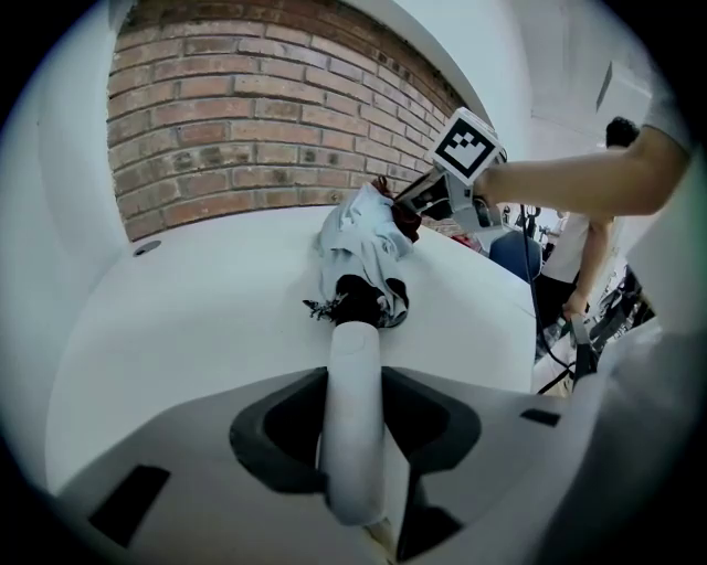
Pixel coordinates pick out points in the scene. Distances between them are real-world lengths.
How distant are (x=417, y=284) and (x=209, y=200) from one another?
1.644 feet

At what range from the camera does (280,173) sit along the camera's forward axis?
1.284 ft

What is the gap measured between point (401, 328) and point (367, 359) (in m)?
0.08

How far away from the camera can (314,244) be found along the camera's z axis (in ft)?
0.96

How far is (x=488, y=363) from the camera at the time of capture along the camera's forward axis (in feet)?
0.46

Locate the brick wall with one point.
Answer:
(244,132)

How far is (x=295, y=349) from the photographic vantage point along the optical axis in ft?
0.44

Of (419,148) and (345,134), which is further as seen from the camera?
(419,148)

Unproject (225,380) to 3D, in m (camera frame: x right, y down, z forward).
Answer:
(-0.097, 0.076, 0.099)

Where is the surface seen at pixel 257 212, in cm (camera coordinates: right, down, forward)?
(-26.0, -19.1, 40.4)

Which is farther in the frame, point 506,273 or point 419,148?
point 419,148

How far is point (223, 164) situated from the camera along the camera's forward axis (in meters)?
0.29

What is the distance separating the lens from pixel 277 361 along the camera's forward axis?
0.400 ft

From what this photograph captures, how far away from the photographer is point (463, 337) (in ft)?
0.55

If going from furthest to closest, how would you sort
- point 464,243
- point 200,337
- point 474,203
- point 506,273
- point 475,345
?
point 464,243, point 506,273, point 474,203, point 475,345, point 200,337

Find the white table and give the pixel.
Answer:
(189, 320)

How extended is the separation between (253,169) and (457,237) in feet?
5.50

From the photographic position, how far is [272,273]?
21.0cm

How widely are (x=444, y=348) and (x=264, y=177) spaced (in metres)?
0.53
